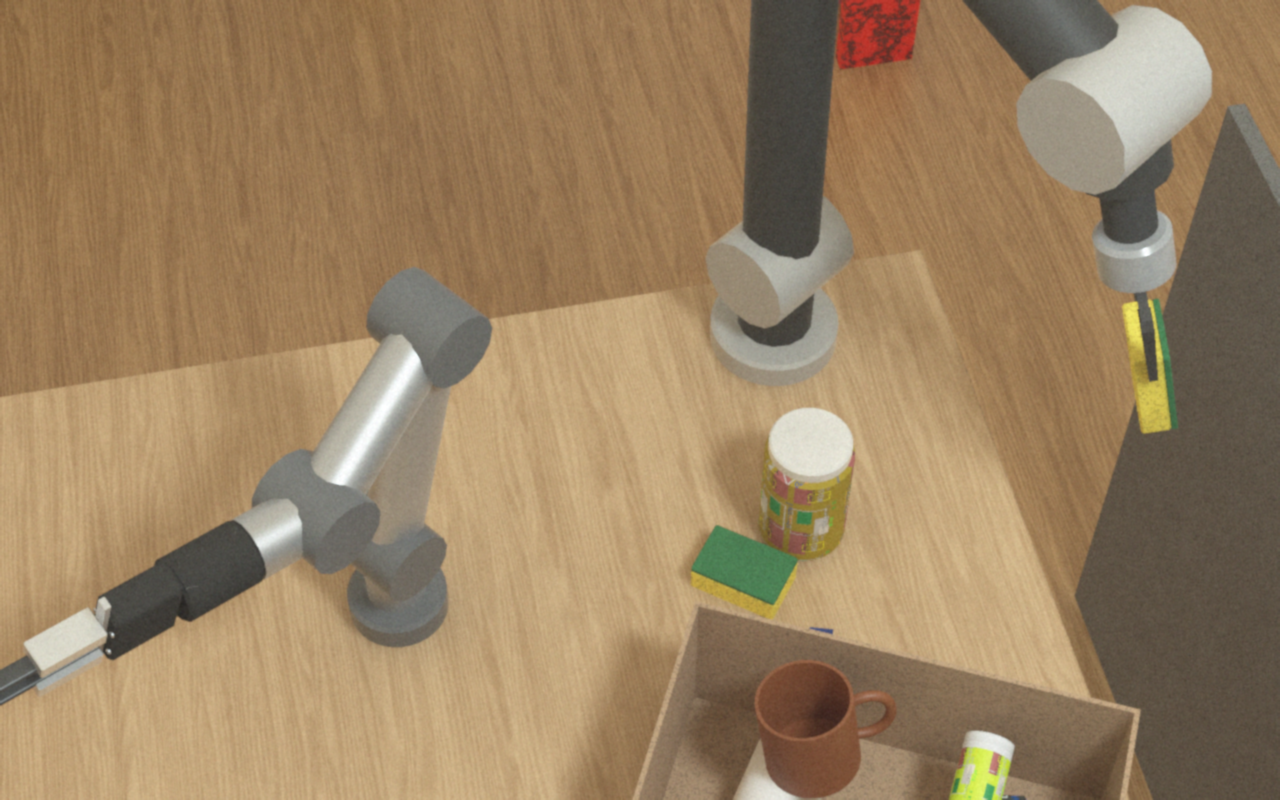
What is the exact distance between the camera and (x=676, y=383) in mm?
2286

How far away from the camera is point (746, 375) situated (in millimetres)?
2277

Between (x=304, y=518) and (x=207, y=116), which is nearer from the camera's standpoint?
(x=304, y=518)

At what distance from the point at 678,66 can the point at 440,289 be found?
2.02 metres

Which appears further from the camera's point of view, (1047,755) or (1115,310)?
(1115,310)

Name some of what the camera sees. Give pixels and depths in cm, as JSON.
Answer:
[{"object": "jar", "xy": [806, 483], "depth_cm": 204.3}]

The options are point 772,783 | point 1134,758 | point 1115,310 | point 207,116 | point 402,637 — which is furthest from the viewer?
point 207,116

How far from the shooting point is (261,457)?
7.306 feet

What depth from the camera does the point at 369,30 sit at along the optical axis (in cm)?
384.7

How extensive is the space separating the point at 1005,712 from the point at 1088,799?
0.487 ft

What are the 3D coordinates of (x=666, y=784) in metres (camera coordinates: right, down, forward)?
(0.025, 0.357, 1.991)

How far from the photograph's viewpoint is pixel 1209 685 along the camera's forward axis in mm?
2665

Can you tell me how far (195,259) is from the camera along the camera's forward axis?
3524mm

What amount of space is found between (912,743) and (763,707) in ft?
0.63

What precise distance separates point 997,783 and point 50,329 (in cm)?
205.3

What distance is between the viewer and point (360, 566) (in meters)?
2.01

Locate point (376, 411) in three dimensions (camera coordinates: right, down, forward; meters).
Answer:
(-0.222, 0.010, 1.811)

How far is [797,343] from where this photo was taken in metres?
2.27
